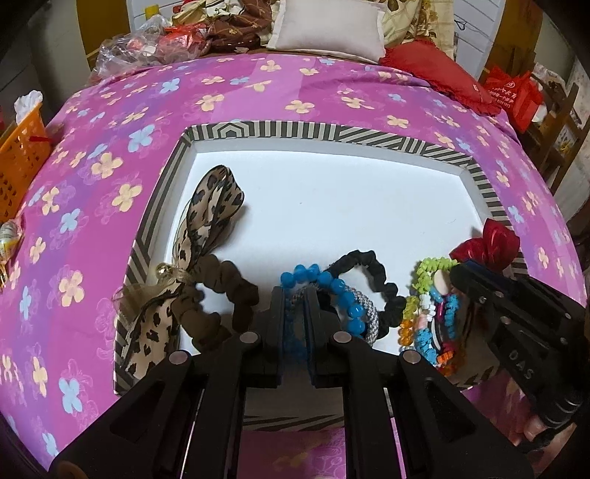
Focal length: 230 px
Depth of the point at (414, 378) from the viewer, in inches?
2.1 in
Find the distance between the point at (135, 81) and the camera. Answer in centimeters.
36.9 cm
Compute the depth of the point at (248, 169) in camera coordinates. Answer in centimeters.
20.3 cm
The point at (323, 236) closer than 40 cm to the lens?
yes
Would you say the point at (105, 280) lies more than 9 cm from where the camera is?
yes
